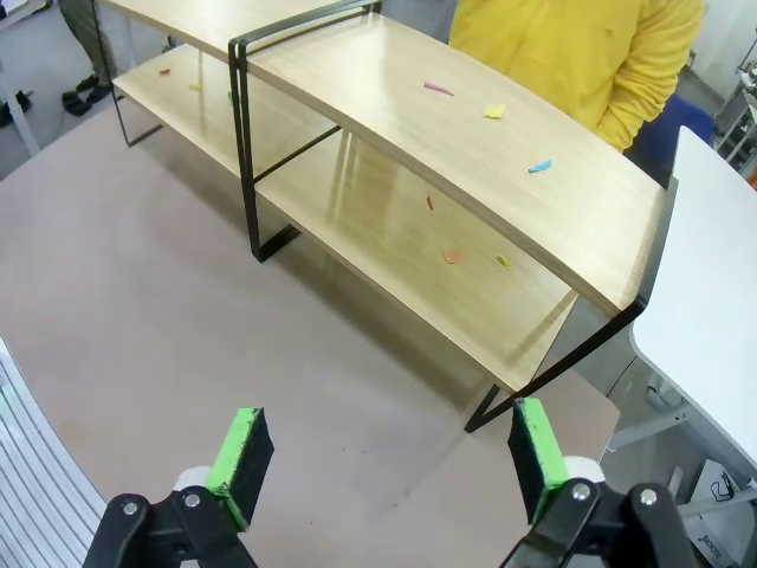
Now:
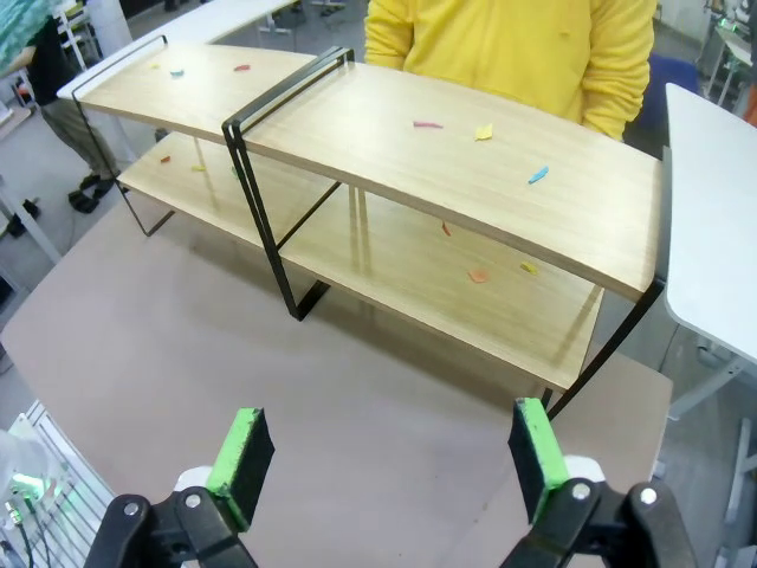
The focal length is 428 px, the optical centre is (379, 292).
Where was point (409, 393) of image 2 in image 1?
[355, 360]
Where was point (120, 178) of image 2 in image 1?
[115, 81]
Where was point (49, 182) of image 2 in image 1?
[46, 77]
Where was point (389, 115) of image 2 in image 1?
[402, 71]
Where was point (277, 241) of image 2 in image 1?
[255, 175]
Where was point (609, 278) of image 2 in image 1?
[590, 287]
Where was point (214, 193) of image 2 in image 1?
[205, 114]
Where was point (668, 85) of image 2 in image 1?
[683, 128]
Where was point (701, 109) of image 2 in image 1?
[711, 161]
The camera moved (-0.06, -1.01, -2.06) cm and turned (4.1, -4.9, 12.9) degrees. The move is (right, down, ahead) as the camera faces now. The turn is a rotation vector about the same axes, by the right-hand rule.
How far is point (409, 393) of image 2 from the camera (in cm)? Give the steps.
Same point in image 1: (355, 360)
Lens distortion: small
Without the rotation = (355, 360) rotated by (-4.1, 4.9, -12.9) degrees = (411, 391)
Parallax in x = 411 - 409 = 2 px, too small to triangulate
Estimated depth ≈ 59.5 cm
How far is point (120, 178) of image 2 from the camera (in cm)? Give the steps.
Same point in image 1: (115, 81)
Lens distortion: too large to triangulate
Estimated depth ≈ 67.5 cm
